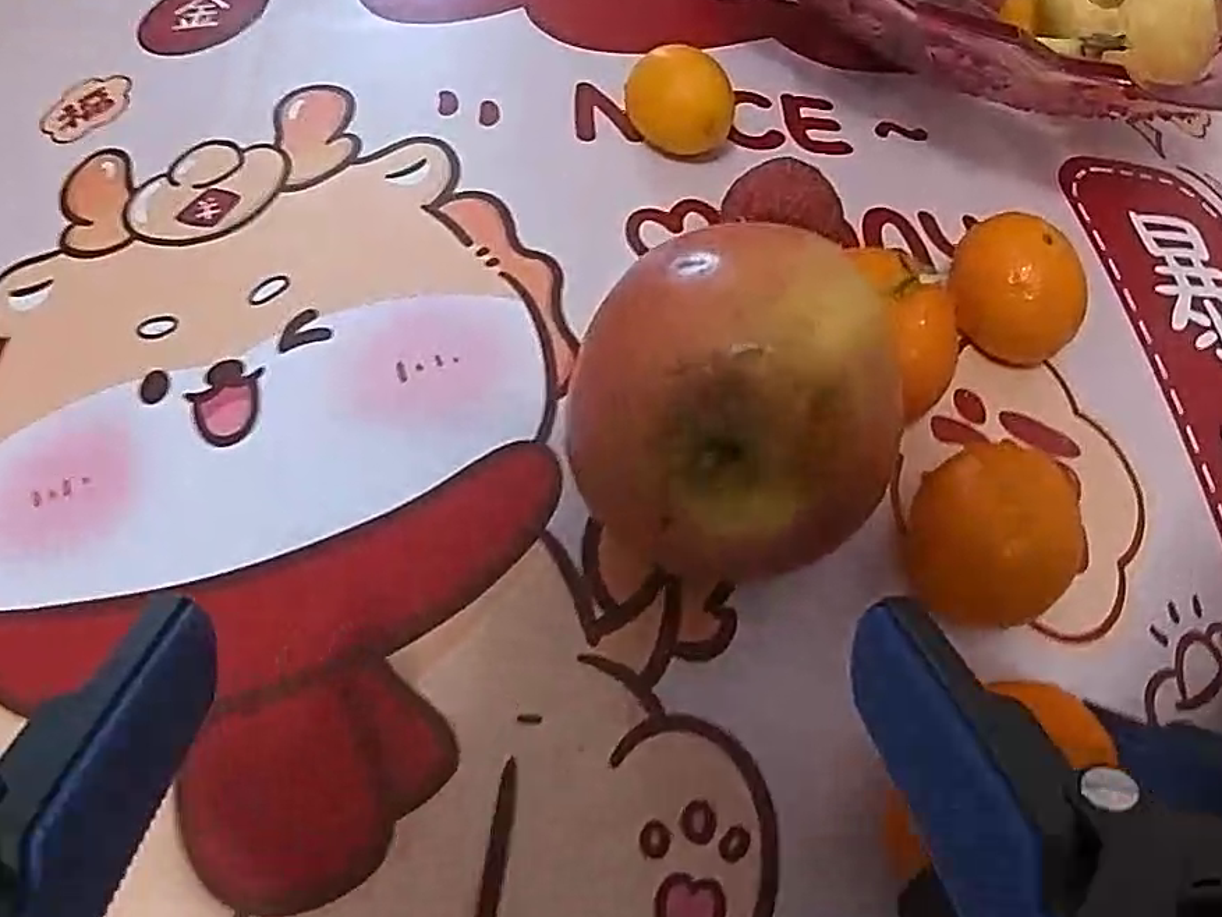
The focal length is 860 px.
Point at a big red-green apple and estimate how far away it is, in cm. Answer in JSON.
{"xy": [733, 407], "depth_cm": 13.4}
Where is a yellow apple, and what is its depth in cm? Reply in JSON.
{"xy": [1130, 3], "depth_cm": 21.7}
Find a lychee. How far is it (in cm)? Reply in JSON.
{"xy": [789, 201], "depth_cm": 20.9}
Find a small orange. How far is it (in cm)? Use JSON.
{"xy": [677, 101], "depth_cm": 23.5}
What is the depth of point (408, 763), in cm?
15.2
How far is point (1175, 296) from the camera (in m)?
0.23
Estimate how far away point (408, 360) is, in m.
0.21
